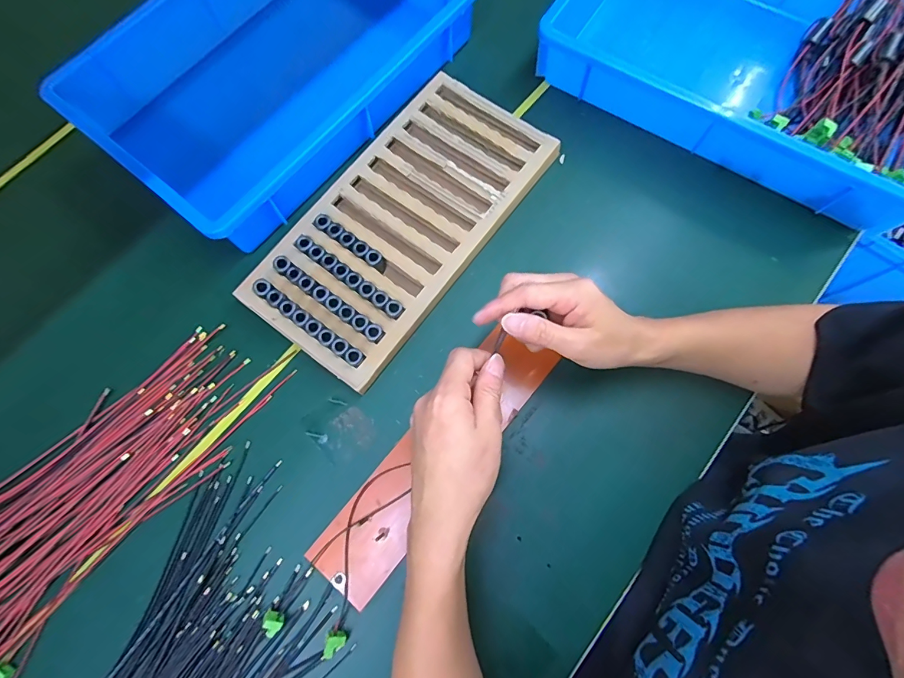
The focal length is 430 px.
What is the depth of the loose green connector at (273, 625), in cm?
38.5
